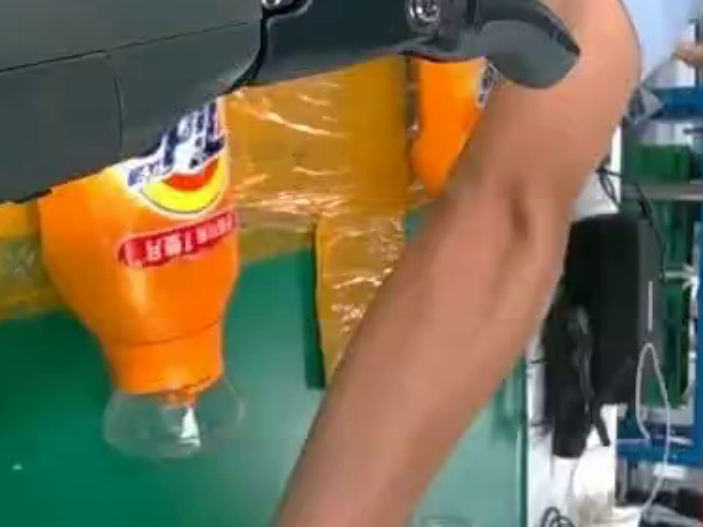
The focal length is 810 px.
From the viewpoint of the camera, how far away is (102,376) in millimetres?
417

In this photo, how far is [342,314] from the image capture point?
615 mm

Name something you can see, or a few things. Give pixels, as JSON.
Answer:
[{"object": "orange bottle", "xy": [147, 259]}]

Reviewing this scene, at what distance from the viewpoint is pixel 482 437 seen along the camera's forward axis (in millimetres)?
900

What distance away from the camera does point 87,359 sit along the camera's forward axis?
409 millimetres
